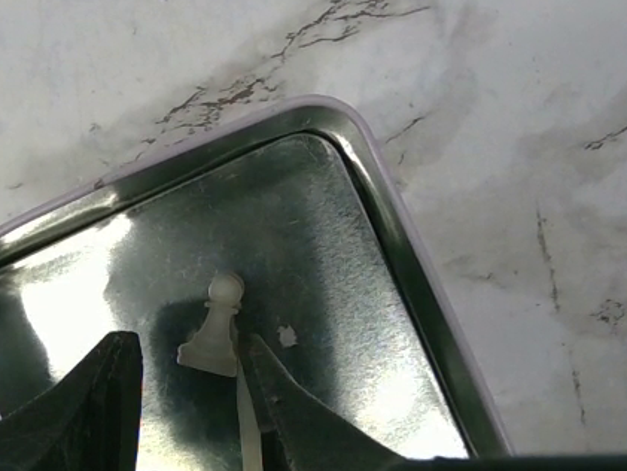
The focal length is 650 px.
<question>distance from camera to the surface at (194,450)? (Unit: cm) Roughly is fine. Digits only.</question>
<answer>17</answer>
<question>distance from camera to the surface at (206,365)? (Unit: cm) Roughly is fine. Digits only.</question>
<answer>16</answer>
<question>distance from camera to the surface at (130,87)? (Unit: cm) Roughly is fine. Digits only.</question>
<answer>17</answer>
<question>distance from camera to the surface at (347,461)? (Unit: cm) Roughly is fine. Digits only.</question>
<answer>8</answer>
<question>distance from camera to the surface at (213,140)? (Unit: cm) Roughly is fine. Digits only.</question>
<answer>16</answer>
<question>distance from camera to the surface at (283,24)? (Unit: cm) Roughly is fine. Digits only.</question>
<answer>17</answer>
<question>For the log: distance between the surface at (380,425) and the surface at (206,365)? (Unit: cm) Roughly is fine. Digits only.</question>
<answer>5</answer>
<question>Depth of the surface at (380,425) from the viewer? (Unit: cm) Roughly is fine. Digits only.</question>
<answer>17</answer>
